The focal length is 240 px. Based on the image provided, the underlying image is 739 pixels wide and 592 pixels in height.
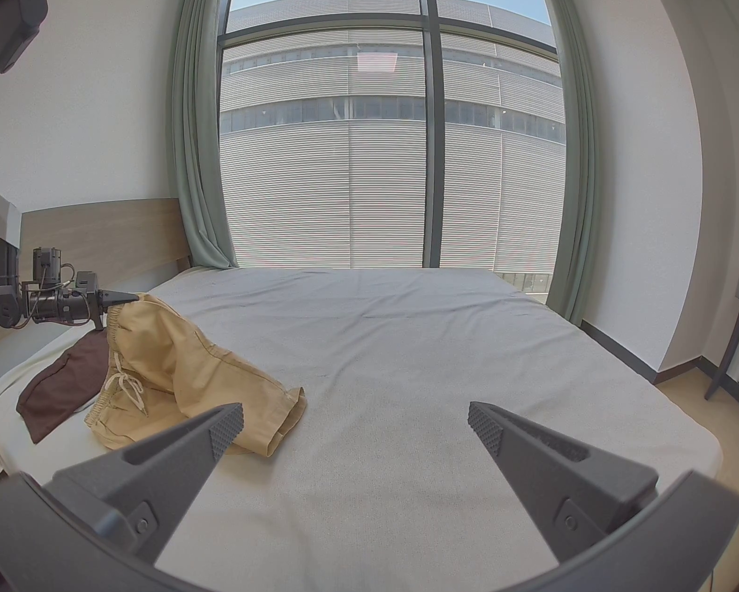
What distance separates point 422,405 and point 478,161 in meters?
1.436

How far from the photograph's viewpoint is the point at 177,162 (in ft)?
3.553

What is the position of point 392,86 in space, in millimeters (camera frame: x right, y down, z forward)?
(162, -1302, 1208)

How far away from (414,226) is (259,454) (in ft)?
4.783

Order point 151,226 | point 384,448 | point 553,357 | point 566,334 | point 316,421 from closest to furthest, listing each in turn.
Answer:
point 384,448 < point 316,421 < point 553,357 < point 566,334 < point 151,226

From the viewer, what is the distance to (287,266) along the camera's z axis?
1546 millimetres

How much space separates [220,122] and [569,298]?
8.553 feet

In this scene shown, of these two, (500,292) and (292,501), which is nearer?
(292,501)

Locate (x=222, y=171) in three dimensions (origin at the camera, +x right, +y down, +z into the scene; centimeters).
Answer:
(-95.4, -80.3, 129.6)

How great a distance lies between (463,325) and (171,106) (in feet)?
6.736

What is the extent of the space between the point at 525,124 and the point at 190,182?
2.141m

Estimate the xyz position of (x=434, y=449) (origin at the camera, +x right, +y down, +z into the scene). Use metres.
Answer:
(0.108, 0.247, 0.353)

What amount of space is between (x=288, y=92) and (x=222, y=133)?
503mm

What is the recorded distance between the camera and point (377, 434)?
0.384m

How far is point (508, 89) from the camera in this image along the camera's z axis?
3.692 ft

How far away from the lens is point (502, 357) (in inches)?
23.11

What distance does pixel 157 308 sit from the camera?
361mm

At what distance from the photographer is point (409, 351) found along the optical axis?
62.5 centimetres

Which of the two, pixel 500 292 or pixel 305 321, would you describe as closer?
pixel 305 321

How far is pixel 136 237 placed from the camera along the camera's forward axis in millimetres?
923

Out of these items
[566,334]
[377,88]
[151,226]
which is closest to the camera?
[566,334]

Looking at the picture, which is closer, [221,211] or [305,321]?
[305,321]

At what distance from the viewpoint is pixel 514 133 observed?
1.218 meters
